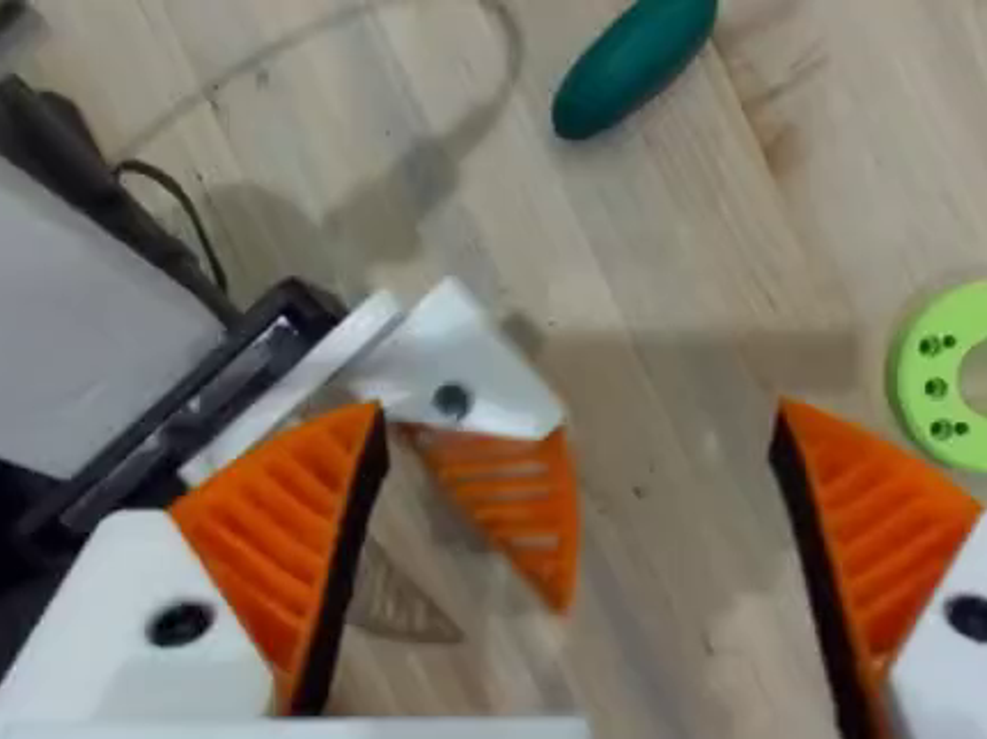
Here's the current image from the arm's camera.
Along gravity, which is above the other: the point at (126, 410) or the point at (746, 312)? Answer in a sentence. The point at (126, 410) is higher.
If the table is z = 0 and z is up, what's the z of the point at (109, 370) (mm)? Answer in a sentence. It's 209 millimeters up.
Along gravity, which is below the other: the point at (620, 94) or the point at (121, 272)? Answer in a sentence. It's the point at (620, 94).
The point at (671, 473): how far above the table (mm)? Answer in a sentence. It's 0 millimeters up.
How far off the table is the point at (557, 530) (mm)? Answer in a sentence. Its height is 159 millimeters.
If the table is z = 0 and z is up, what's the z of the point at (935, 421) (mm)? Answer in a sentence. Its height is 18 millimeters.
